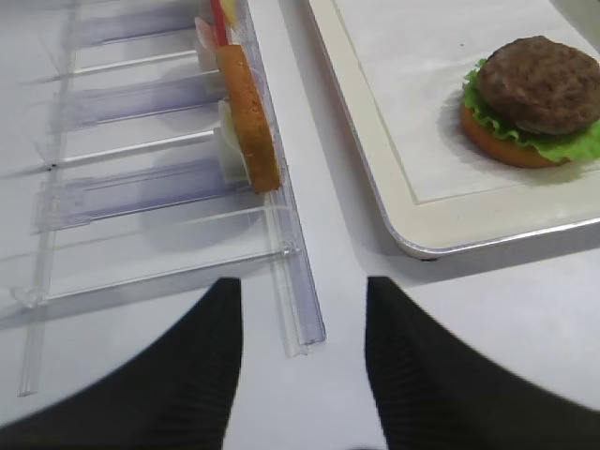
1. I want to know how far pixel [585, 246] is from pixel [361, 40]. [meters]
0.255 meters
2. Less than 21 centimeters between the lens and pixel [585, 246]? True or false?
False
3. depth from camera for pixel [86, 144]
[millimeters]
377 millimeters
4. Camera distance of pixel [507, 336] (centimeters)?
27.3 centimeters
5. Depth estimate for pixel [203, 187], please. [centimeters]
34.6 centimeters
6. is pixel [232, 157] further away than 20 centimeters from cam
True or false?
True
